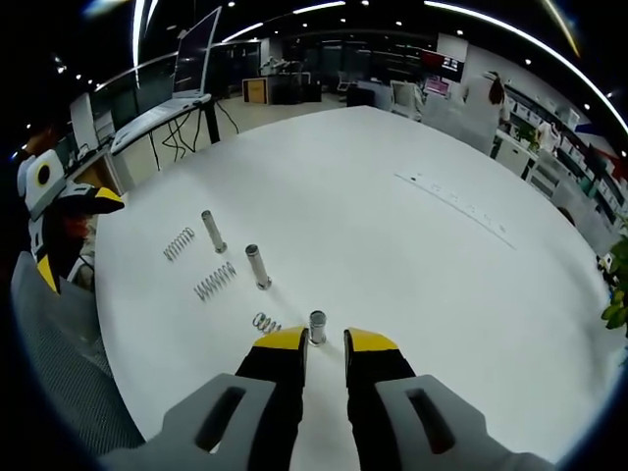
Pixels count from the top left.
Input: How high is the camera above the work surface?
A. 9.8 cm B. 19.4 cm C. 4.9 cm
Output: B
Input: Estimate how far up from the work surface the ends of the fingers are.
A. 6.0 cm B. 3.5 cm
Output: A
